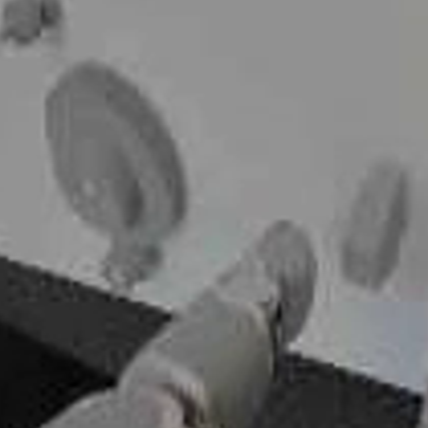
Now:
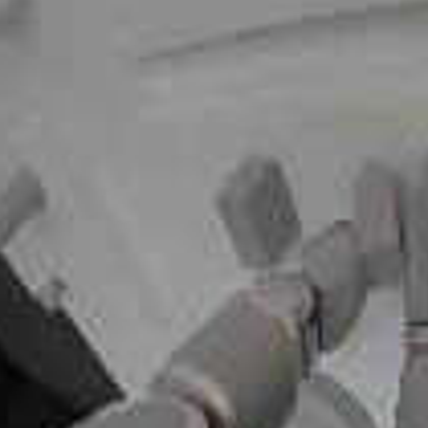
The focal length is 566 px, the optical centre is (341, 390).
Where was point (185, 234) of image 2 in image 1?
out of view
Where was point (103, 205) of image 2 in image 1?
out of view
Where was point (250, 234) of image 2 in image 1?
out of view
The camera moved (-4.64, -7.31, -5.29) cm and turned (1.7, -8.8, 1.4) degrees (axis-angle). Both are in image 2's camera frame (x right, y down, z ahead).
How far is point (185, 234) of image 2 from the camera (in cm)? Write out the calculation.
Same point in image 1: out of view, so can't triangulate
Depth by eye ≈ 20.7 cm
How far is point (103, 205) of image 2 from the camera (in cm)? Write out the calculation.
Same point in image 1: out of view, so can't triangulate
Depth by eye ≈ 22.3 cm
